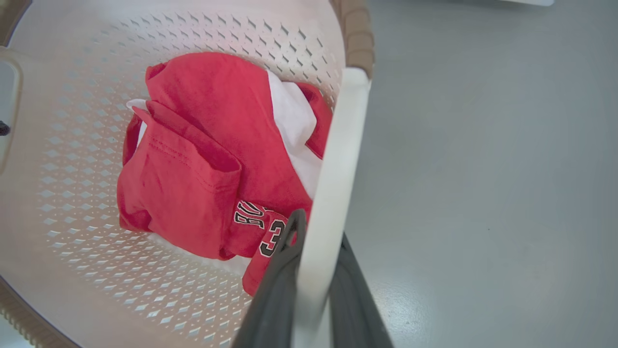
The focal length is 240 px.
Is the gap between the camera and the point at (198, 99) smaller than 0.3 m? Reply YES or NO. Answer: YES
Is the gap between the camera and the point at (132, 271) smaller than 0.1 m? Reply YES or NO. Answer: NO
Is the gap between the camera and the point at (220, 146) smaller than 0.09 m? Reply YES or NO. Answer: NO
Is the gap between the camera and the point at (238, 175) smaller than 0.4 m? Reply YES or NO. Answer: YES
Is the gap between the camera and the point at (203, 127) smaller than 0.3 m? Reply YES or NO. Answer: YES
